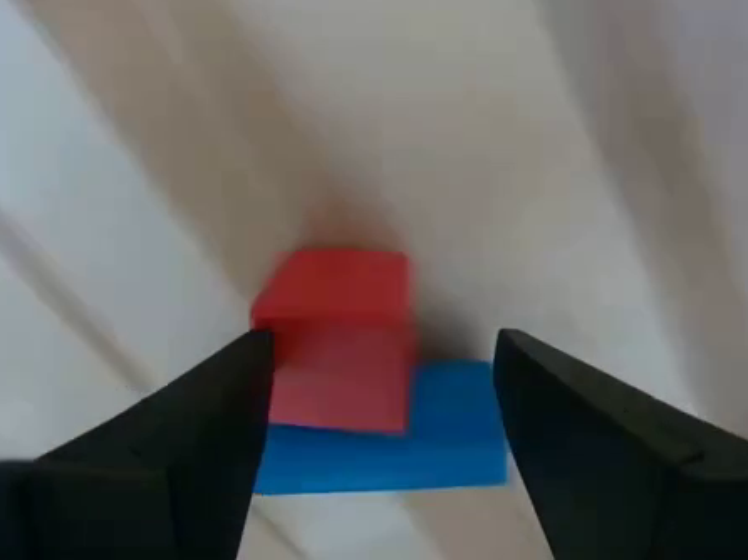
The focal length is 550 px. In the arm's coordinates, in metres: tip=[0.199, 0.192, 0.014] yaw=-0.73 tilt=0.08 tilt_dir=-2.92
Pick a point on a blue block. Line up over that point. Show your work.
Blue block: at (438, 435)
Going straight down, the gripper lands at: (389, 353)
Error right in the picture ≈ 0.012 m
Error up in the picture ≈ -0.019 m
Picture right, in the arm's axes = (cos(yaw), sin(yaw)) = (cos(-0.73), sin(-0.73)) = (0.745, -0.667)
Picture up, in the arm's axes = (-sin(yaw), cos(yaw)) = (0.667, 0.745)
Move = error right × picture right + error up × picture up = 0.012 × (0.745, -0.667) + (-0.019) × (0.667, 0.745) = (-0.004, -0.022) m
Target = tip + move = (0.199, 0.192) + (-0.004, -0.022) = (0.195, 0.170) m
Length of the move = √((-0.004)² + (-0.022)²) = 0.022 m
Lined up already (within 0.02 m)? 0.022 ≥ 0.02, so no
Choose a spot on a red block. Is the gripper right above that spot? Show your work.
Red block: at (332, 334)
Going straight down, the gripper lands at: (389, 353)
Error right in the picture ≈ -0.010 m
Error up in the picture ≈ 0.007 m
Picture right, in the arm's axes = (cos(yaw), sin(yaw)) = (cos(-0.73), sin(-0.73)) = (0.745, -0.667)
Picture up, in the arm's axes = (-sin(yaw), cos(yaw)) = (0.667, 0.745)
Move = error right × picture right + error up × picture up = -0.010 × (0.745, -0.667) + 0.007 × (0.667, 0.745) = (-0.003, 0.012) m
Target = tip + move = (0.199, 0.192) + (-0.003, 0.012) = (0.196, 0.204) m
Length of the move = √((-0.003)² + 0.012²) = 0.012 m
Lined up (within 0.02 m)? 0.012 < 0.02, so yes
